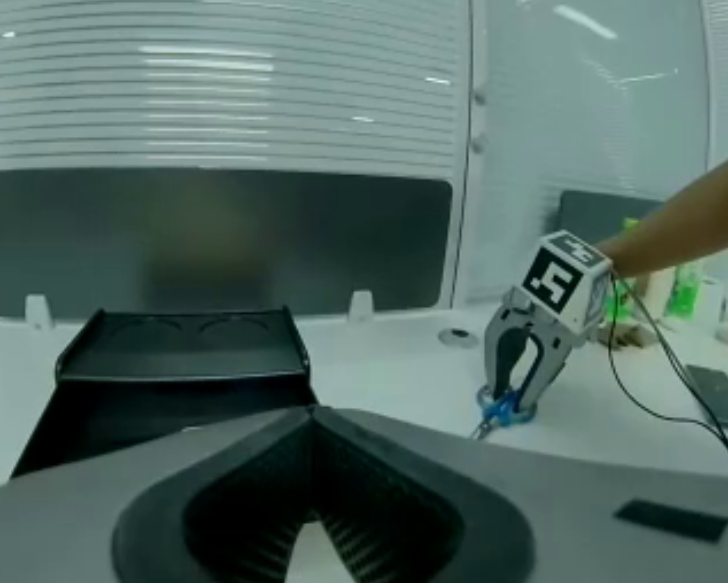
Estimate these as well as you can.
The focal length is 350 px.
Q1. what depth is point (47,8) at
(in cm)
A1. 28.0 centimeters

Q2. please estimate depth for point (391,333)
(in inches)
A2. 22.9 inches

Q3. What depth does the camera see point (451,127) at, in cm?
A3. 60.2 centimeters

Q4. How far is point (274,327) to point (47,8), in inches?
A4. 23.8 inches

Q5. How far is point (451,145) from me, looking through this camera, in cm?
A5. 61.3 centimeters

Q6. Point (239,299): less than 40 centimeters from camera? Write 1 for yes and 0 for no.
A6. 0

